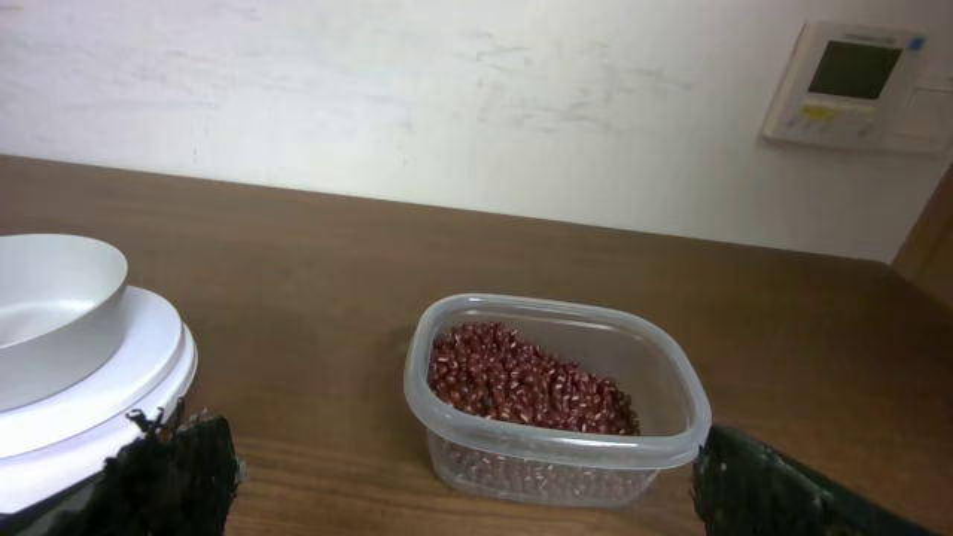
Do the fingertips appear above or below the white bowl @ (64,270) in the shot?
Below.
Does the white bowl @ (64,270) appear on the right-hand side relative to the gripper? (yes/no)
No.
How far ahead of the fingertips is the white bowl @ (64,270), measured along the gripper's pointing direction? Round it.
Approximately 20 cm.
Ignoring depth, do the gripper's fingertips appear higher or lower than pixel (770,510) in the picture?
Higher.
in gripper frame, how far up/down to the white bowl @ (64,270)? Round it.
6 cm down.
